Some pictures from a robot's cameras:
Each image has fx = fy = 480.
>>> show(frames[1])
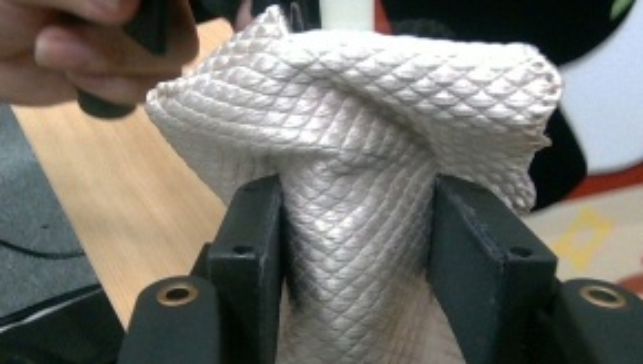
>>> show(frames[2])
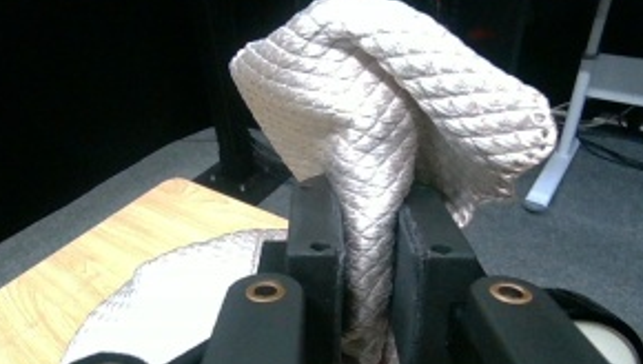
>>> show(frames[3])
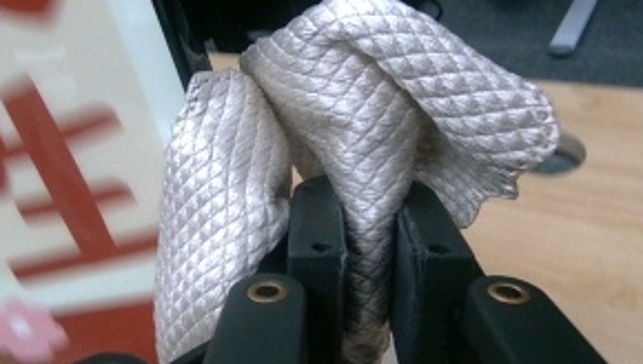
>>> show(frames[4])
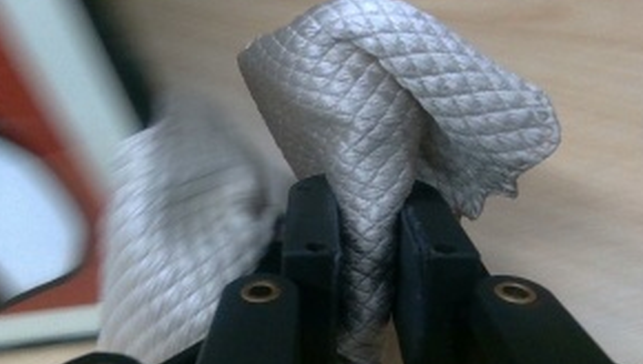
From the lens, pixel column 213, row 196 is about 0.087 m away.
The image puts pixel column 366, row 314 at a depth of 0.088 m.
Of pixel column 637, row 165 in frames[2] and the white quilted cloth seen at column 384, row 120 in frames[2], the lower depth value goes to the white quilted cloth seen at column 384, row 120 in frames[2].
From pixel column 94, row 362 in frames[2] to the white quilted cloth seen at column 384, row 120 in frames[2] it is 0.060 m.
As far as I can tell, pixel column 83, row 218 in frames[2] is 1.441 m from the camera.
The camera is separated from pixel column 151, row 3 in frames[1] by 0.138 m.
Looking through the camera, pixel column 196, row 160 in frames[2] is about 1.705 m away.
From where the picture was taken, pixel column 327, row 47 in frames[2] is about 0.087 m away.
